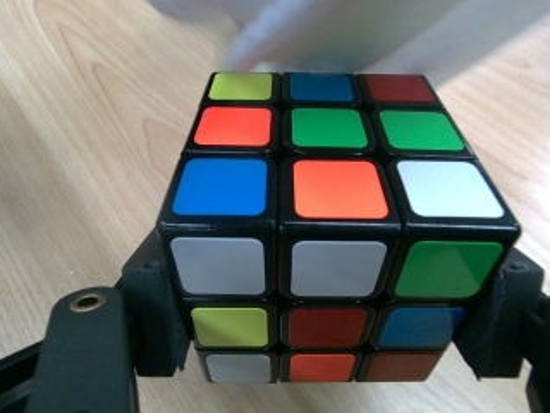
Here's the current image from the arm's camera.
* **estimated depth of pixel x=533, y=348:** 0.06 m
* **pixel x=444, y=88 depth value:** 0.22 m
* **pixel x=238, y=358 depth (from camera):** 0.08 m
